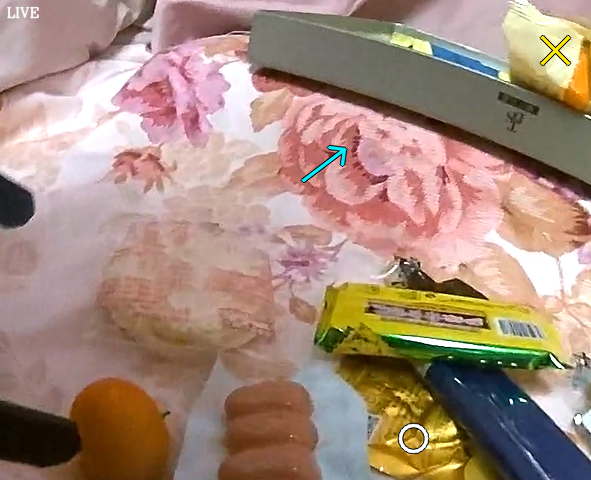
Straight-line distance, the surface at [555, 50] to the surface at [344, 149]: 5.5 in.
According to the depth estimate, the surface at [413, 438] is 7.6 in from the camera.
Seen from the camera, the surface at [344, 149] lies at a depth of 13.5 in.
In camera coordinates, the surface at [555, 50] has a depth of 10.0 in.
